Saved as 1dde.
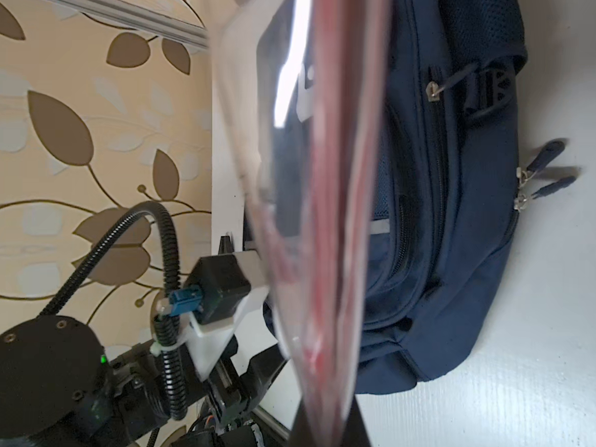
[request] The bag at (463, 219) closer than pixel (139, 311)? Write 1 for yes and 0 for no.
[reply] 1
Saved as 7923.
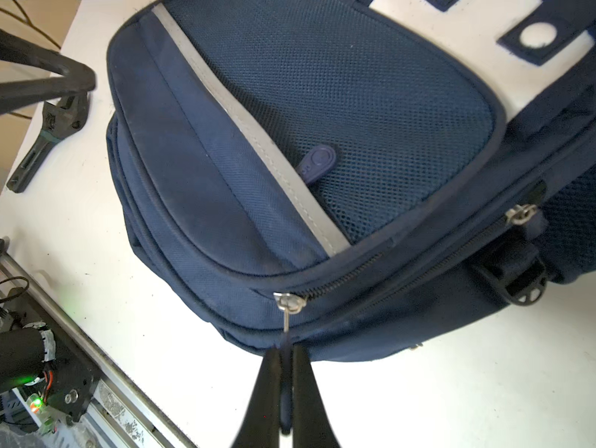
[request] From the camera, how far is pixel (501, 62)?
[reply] About 12.3 cm
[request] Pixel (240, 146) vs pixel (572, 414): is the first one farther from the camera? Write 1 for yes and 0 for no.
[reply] 0
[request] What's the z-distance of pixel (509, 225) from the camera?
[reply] About 12.9 cm
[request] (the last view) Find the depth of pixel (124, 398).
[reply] About 28.4 cm
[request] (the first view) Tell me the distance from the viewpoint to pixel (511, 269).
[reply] About 25.7 cm
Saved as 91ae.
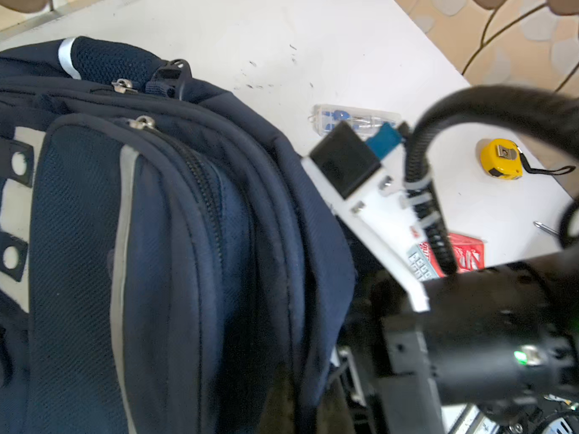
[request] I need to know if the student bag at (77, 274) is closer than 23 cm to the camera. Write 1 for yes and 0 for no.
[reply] 1
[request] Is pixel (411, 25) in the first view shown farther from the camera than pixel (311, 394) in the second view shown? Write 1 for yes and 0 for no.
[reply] 1
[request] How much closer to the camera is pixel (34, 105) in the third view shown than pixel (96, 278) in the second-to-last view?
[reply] 13.7 cm
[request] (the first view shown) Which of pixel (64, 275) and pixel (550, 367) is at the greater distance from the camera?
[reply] Pixel (64, 275)
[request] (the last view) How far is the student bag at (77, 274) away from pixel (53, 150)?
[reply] About 6.1 cm
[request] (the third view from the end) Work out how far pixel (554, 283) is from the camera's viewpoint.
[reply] About 23.4 cm
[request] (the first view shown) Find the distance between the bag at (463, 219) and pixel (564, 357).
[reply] About 11.3 cm
